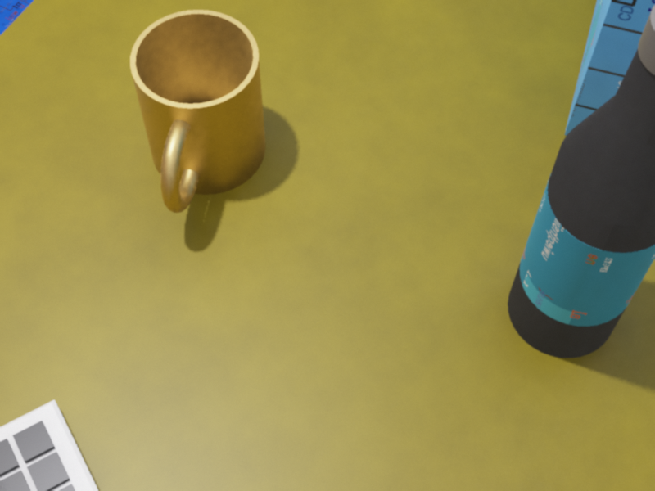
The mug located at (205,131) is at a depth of 55.1 cm.
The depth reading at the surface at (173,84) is 60.9 cm.
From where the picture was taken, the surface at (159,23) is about 56.3 cm away.
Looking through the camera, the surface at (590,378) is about 54.6 cm away.
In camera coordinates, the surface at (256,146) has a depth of 59.5 cm.
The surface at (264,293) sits 57.1 cm from the camera.
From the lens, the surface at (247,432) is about 52.9 cm away.
